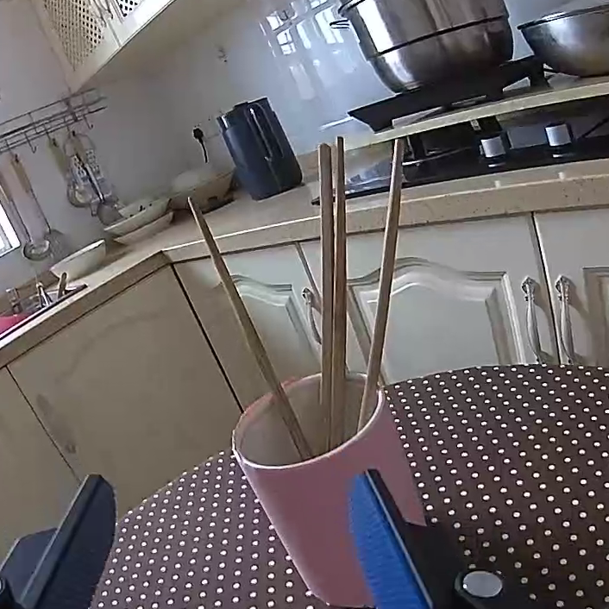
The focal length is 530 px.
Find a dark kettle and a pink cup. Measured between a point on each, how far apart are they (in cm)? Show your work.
Dark kettle: at (265, 163), depth ≈ 114.4 cm
Pink cup: at (304, 499), depth ≈ 23.1 cm
Offset in the image plane ≈ 48.3 cm
Depth offset = 114.4 - 23.1 = 91.3 cm
Straight-line distance = √(offset in the image plane² + depth offset²) = √(48.3² + 91.3²) = 103.3 cm
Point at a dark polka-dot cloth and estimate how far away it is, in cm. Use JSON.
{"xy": [600, 486], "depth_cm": 24.4}
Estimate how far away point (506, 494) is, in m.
0.28
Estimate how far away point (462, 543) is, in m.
0.27
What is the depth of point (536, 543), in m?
0.24
